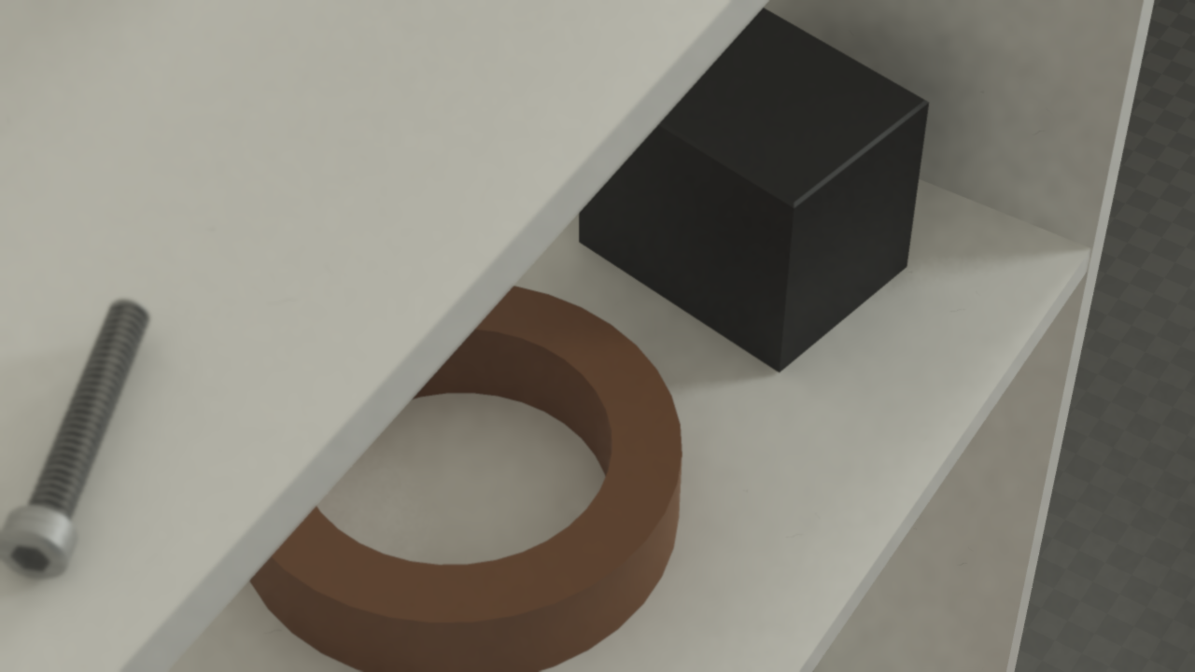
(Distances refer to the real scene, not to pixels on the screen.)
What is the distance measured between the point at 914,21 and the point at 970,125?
0.034m

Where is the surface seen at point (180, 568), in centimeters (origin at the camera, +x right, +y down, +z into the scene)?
(-5.3, 3.0, 33.6)

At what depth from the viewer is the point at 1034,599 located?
2002mm

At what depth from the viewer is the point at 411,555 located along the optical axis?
2.115 ft

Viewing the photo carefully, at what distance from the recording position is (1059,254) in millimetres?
720

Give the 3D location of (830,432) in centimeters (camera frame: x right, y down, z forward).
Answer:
(5.9, 2.5, 67.4)

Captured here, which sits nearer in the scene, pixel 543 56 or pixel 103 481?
pixel 103 481

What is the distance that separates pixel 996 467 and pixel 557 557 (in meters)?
0.227

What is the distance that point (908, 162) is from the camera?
682mm

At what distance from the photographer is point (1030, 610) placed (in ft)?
6.545

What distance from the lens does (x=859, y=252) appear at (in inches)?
27.03

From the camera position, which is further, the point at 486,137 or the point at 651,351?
the point at 651,351

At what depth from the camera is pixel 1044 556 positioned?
2.031 meters

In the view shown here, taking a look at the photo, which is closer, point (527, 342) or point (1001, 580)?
point (527, 342)

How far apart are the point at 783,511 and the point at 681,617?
1.66 inches

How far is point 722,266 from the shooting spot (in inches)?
26.74

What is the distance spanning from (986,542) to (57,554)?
531 mm
